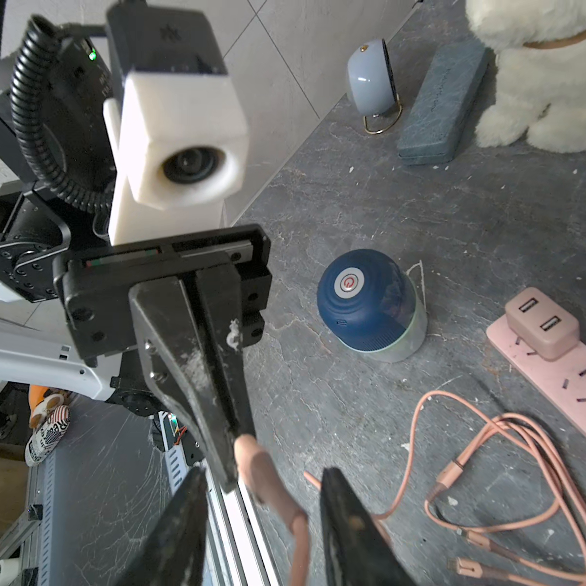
Would shifting the gripper to the left, as the camera sees it, shrink its sideways misalignment with the navy meat grinder @ (366, 305)?
Answer: no
Which edge of the photo, left or right, is the pink adapter @ (542, 324) nearer to?
Answer: right
Would a leftward swipe starting at the pink adapter @ (542, 324), as seen by the camera, head toward the navy meat grinder @ (366, 305)?
Answer: yes
